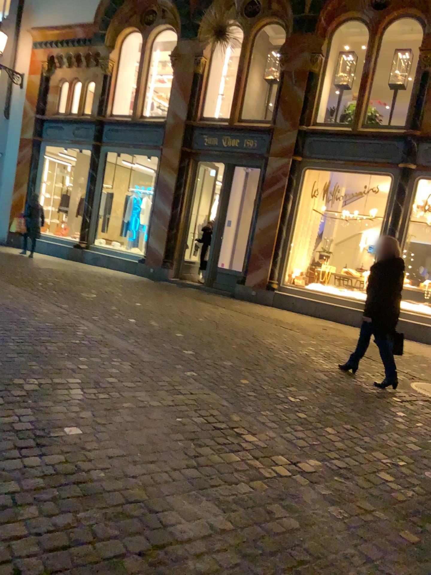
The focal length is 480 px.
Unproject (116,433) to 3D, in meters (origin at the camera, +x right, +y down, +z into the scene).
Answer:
(-0.59, 0.92, 2.87)

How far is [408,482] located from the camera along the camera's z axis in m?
2.96

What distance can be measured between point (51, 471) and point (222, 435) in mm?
1193

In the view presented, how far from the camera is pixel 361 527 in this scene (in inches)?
93.0

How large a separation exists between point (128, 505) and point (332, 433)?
188cm

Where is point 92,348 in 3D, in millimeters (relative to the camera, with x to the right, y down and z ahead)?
(-1168, 637, 4539)

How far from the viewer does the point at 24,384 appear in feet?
11.0

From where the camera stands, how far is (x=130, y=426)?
9.87ft

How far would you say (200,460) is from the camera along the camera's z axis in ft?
8.95

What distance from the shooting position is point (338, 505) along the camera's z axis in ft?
8.32

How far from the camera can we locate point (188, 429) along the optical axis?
316cm

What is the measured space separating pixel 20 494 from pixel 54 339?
2559 mm

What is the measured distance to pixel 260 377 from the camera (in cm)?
464

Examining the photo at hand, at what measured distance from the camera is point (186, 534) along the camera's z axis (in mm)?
2035

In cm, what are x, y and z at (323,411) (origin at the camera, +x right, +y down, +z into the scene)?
(91, 109, 399)
